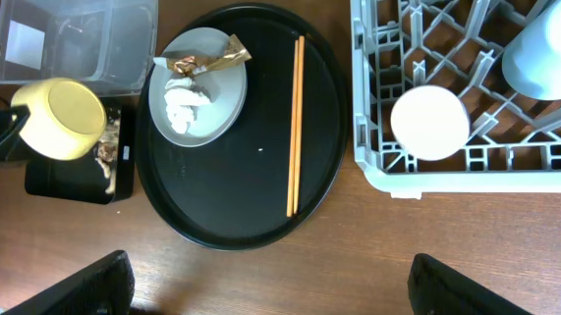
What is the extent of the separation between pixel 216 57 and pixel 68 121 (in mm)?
224

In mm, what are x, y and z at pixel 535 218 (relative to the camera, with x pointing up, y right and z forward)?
(-62, 260, 333)

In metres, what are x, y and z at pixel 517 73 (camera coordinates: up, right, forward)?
(0.079, 0.221, 0.303)

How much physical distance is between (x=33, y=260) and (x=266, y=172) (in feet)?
1.89

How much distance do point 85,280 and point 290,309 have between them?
1.314ft

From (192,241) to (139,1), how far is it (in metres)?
0.41

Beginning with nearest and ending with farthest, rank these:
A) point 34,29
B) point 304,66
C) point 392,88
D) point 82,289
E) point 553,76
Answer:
point 82,289
point 553,76
point 392,88
point 304,66
point 34,29

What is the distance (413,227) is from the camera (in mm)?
377

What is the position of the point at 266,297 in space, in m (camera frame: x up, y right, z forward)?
(-0.194, -0.019, 0.442)

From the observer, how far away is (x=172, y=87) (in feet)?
1.69

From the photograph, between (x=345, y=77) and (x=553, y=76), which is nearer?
(x=553, y=76)

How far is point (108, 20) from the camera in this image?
46.1cm

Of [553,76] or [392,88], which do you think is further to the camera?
[392,88]

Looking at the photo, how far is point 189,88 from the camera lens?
0.51 m

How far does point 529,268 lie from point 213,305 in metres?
0.40

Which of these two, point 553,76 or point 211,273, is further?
point 211,273

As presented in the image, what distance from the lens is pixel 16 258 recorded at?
679 mm

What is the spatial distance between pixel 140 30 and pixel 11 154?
27.0 cm

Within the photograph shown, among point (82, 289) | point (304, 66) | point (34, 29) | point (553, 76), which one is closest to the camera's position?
point (82, 289)

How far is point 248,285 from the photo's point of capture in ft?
1.49

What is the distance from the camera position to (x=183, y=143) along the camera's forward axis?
492 mm

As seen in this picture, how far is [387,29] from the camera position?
400 mm

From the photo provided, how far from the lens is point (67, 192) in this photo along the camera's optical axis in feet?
2.03
